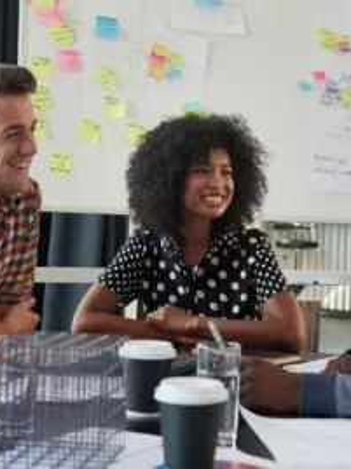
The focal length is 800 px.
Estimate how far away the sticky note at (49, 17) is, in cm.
286.1
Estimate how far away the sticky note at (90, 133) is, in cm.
292.4
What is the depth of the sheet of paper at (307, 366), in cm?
166.8
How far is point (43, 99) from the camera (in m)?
2.862
